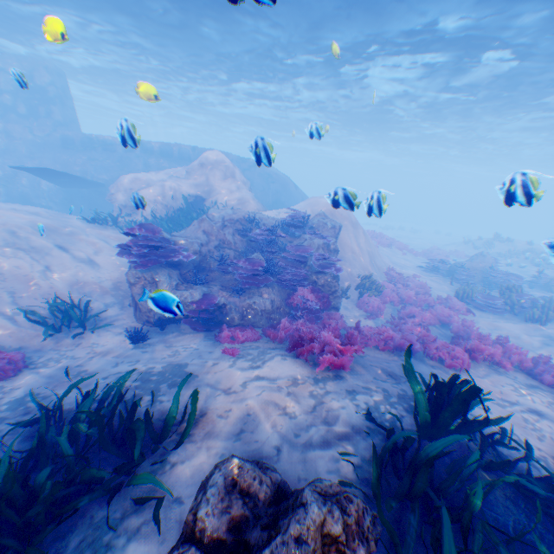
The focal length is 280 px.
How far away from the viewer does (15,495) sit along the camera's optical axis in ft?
8.76

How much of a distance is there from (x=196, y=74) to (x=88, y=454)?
93.1 feet

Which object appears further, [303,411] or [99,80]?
[99,80]

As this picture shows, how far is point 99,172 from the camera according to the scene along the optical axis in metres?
19.9

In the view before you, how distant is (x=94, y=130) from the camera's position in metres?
68.1

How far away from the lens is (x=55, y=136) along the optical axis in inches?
771

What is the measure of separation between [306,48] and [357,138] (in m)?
26.3

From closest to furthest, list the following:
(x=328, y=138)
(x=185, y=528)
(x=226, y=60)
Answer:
1. (x=185, y=528)
2. (x=226, y=60)
3. (x=328, y=138)

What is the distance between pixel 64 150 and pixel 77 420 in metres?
23.3

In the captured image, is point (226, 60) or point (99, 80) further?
point (99, 80)

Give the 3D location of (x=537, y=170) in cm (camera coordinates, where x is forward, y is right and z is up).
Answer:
(4941, 4640, 1891)

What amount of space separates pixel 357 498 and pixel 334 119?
120 feet

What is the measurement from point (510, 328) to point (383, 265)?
6.41 meters

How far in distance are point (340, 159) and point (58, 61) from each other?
55.2 metres

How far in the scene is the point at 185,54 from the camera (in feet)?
66.0

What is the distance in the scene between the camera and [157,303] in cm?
324

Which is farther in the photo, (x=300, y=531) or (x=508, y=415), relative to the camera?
(x=508, y=415)

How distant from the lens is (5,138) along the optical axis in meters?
18.9

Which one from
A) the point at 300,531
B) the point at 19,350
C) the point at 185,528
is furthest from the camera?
the point at 19,350

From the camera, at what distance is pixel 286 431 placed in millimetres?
3842

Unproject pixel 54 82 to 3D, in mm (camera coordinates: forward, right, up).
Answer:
(20359, -16319, 14283)

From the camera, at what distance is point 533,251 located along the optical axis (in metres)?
25.9

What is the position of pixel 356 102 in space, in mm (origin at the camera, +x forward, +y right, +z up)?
(25703, 7349, 16185)
